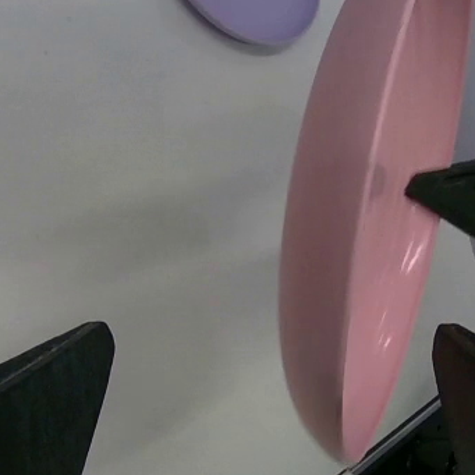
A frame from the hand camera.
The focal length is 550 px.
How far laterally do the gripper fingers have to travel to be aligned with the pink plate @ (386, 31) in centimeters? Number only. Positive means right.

2.9

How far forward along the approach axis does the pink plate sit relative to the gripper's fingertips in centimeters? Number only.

5.1

